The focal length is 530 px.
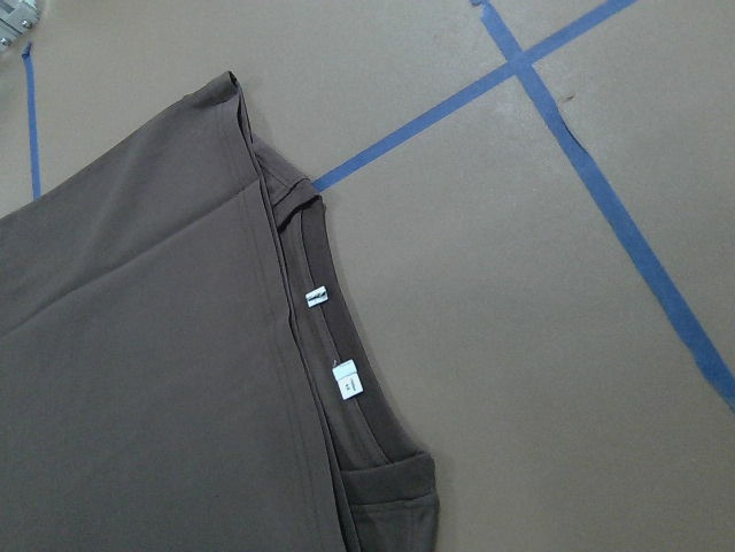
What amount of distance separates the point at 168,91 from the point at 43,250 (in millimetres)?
171

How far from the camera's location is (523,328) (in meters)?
0.262

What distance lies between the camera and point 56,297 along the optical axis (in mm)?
423

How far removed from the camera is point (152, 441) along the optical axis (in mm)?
339

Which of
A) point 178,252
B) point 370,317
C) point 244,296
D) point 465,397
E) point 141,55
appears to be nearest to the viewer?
point 465,397

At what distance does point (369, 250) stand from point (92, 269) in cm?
23.9

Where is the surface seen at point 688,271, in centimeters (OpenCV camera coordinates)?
(14.3, -0.1, 23.8)

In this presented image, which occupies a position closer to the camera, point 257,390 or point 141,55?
point 257,390

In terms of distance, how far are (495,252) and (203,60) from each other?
0.299 metres

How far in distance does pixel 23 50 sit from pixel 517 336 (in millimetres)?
602

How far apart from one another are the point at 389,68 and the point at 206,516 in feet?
0.974

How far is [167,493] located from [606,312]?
0.272m

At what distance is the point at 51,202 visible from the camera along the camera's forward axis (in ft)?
1.526

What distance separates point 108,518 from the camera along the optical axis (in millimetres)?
336

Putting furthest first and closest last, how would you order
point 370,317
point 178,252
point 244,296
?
point 178,252, point 244,296, point 370,317

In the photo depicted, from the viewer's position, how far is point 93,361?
0.384 metres

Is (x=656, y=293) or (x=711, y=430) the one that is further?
(x=656, y=293)

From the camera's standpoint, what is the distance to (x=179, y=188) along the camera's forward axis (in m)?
0.398

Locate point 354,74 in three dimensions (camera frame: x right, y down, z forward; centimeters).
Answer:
(-1.0, -13.5, 35.8)

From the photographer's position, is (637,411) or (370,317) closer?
(637,411)

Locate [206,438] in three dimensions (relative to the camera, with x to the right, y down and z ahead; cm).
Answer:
(-9.9, 10.0, 32.2)

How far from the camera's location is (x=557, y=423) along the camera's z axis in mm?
243

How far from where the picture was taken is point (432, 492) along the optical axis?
254mm
